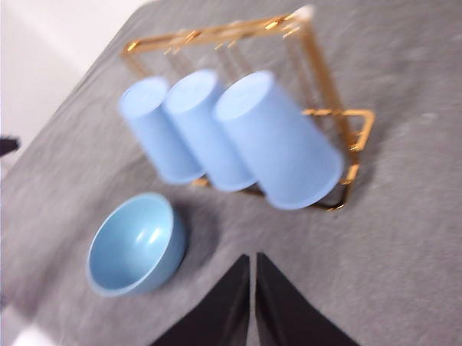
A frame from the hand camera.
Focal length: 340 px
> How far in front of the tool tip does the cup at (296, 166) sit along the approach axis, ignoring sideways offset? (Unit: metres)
0.169
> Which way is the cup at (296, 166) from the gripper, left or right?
right
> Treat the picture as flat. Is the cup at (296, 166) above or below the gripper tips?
above
